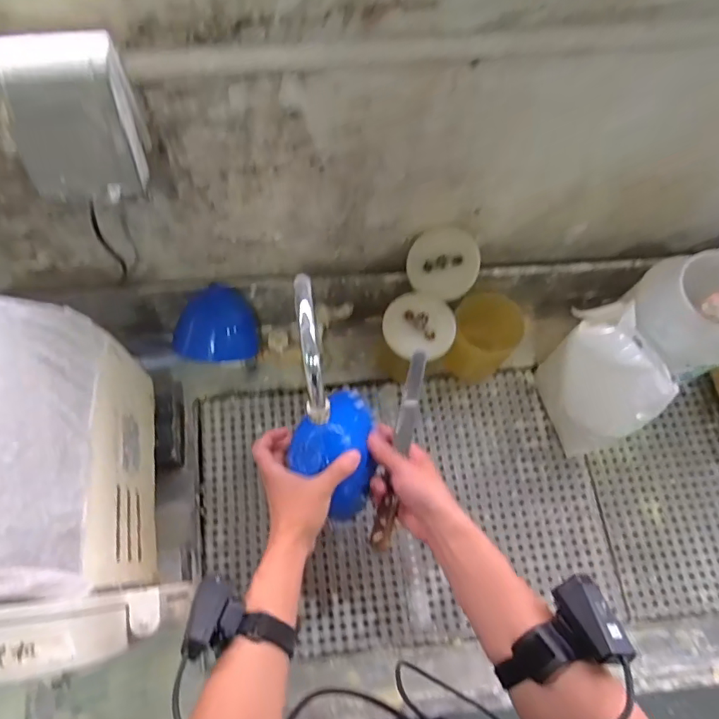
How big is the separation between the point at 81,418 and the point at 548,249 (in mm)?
733

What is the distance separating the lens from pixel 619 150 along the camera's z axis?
736 mm

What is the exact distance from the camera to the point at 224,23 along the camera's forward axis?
47.1cm

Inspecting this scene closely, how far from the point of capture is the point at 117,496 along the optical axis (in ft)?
1.74

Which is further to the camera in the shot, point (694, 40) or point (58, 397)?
point (694, 40)

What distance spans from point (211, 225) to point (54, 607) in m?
0.51

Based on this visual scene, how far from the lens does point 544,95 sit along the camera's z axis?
60.0 cm

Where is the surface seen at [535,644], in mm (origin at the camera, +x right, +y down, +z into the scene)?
(147, 243, 418)

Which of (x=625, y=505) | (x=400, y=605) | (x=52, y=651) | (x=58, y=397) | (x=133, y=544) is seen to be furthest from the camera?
(x=625, y=505)

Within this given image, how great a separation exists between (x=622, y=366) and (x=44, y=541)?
0.67m

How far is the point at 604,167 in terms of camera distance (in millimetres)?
756

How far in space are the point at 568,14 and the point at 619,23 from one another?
0.06 meters

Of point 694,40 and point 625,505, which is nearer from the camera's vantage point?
point 694,40

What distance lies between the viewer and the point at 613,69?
1.921 ft

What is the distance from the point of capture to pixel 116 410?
55.9cm

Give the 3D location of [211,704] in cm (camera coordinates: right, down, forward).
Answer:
(-11.4, 26.6, 35.9)

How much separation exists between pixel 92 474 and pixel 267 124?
420mm

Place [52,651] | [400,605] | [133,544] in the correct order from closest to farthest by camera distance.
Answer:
1. [52,651]
2. [133,544]
3. [400,605]

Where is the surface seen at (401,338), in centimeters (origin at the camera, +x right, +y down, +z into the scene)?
(5.6, -2.4, 74.1)

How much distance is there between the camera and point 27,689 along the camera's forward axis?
1.561ft

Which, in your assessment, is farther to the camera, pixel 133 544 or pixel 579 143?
pixel 579 143

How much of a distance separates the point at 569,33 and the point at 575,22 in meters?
0.01

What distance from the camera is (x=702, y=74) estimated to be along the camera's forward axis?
647 mm
